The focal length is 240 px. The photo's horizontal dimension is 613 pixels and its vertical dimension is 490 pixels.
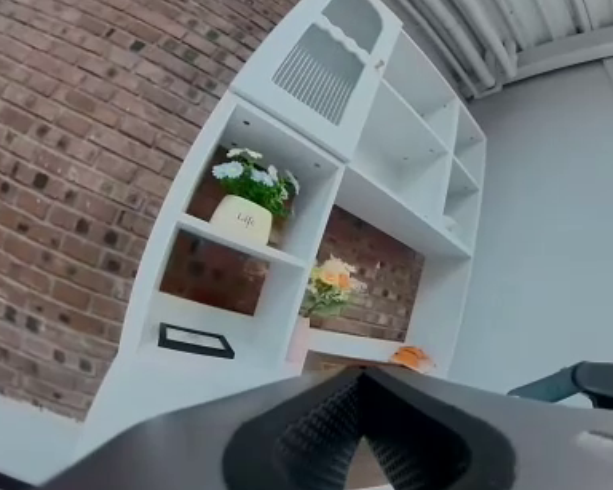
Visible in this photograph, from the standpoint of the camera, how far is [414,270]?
1.137 m

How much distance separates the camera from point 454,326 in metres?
0.802

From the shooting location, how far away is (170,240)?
42.7cm

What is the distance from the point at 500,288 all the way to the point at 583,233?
48.9 cm

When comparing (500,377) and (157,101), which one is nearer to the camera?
(157,101)

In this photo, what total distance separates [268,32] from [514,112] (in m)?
1.581

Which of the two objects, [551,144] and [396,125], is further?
[551,144]

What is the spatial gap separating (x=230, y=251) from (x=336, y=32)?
2.231 ft

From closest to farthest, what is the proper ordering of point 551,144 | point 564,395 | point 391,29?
point 564,395, point 391,29, point 551,144

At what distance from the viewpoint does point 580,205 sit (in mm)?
680

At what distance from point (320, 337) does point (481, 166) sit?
41.15 inches

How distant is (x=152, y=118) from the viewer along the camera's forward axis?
62.7 cm

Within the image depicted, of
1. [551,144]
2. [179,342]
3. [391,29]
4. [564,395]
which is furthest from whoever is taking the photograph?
[551,144]

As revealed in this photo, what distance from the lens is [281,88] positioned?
1.513ft

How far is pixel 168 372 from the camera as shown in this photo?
356 millimetres

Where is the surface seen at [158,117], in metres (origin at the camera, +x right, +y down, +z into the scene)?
(-0.442, -0.364, 0.635)

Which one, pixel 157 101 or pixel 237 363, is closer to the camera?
pixel 237 363

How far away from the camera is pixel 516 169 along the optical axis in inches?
40.74

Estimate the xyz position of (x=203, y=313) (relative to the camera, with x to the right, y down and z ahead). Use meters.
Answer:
(-0.271, 0.174, 0.614)

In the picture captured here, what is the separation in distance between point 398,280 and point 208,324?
0.836 m

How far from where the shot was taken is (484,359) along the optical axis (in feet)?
2.904

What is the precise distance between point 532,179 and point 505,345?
36.22 inches

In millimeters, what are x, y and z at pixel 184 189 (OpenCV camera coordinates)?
(-210, -94, 403)
